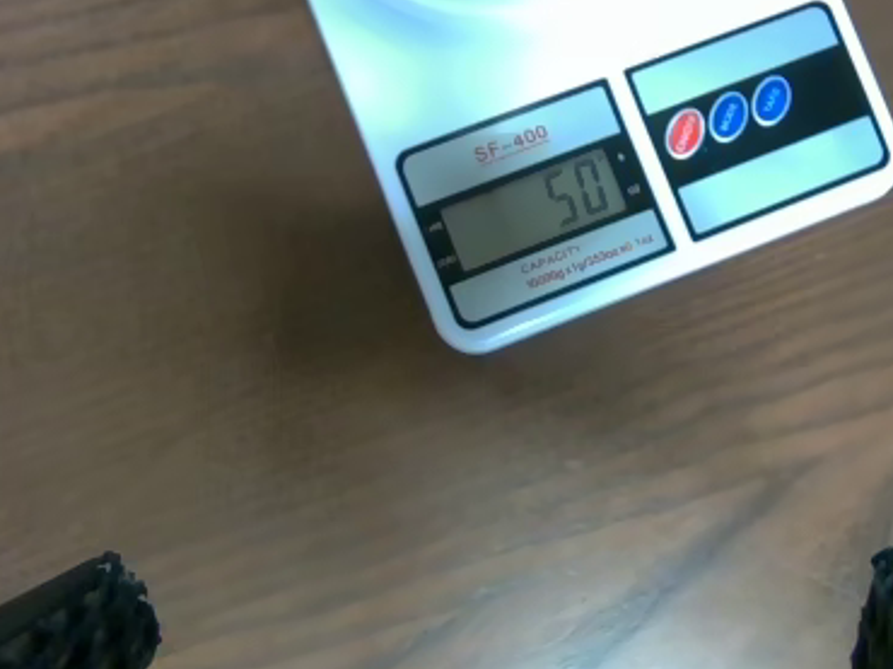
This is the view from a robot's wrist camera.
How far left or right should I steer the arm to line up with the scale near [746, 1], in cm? Right 7.4 cm.
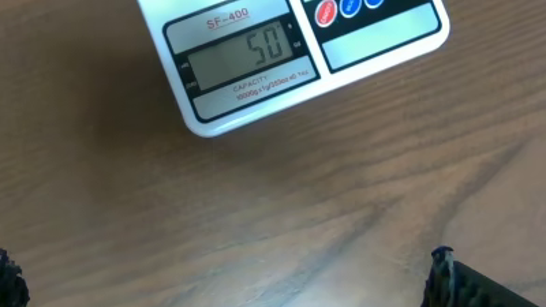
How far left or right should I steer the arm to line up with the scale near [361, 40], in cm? Right 7.2 cm.
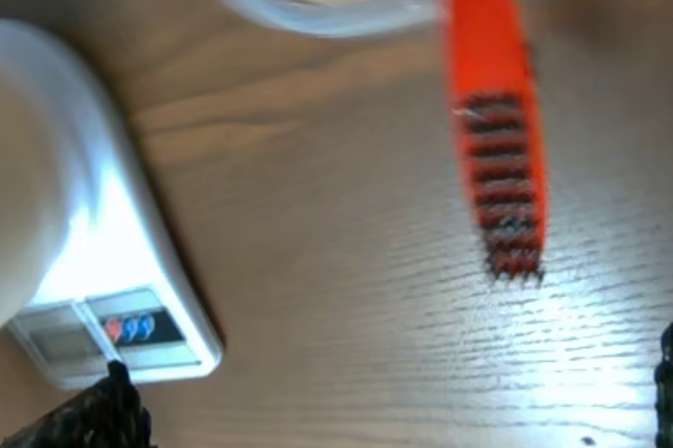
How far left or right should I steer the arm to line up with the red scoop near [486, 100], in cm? Right 2.6 cm.
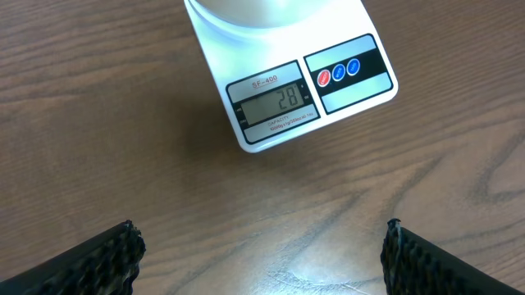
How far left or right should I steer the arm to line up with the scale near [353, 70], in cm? Right 8.0 cm.
